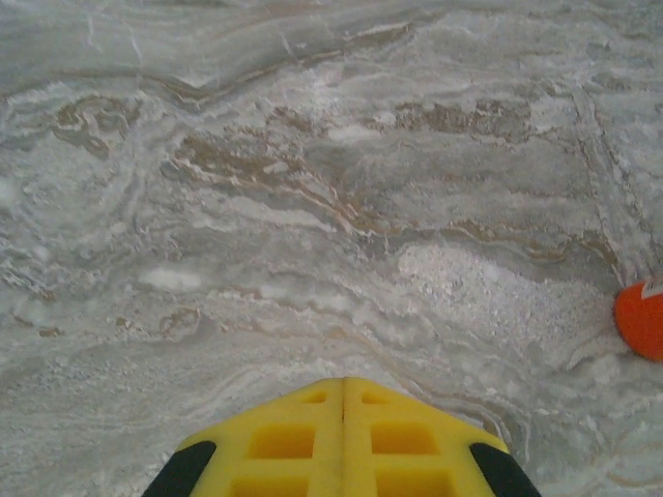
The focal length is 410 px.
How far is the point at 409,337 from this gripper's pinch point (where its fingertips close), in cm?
15.7

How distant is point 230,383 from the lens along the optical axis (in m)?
0.215

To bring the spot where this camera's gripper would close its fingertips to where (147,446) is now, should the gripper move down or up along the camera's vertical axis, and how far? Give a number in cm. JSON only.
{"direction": "down", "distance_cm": 6.2}

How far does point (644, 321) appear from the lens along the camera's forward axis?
9.91 inches

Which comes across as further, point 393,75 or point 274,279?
point 393,75

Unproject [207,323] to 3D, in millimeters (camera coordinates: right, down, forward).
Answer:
(-71, 41, 225)

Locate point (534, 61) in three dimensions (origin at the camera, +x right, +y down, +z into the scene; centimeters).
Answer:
(17.6, -16.7, 35.8)

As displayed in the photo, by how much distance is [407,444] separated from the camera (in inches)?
2.77

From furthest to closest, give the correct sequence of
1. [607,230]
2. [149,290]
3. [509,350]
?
1. [607,230]
2. [509,350]
3. [149,290]

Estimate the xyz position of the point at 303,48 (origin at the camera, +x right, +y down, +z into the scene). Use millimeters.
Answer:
(-26, -156, 314)

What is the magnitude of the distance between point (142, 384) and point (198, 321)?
4.1cm

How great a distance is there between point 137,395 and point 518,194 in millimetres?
278

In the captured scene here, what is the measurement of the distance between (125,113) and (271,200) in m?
0.113

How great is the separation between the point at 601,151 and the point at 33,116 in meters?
0.415

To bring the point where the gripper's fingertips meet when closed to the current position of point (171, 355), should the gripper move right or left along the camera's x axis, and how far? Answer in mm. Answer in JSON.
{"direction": "left", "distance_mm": 89}

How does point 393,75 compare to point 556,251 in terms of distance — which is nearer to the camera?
point 556,251

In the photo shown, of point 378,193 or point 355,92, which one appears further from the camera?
point 355,92

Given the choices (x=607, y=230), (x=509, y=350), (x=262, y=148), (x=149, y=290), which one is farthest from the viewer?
(x=607, y=230)

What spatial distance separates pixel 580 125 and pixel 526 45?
9.2 cm

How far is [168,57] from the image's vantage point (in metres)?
0.288

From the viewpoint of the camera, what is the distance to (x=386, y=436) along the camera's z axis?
6.9cm

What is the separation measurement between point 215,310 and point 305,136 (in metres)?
0.134

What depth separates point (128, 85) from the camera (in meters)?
0.273

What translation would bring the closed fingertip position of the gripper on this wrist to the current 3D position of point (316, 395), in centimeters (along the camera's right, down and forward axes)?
(-0.5, -0.6, -1.1)

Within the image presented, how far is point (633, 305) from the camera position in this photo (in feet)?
0.851

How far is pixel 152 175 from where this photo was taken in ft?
0.825

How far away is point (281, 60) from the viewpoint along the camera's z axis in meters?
0.306
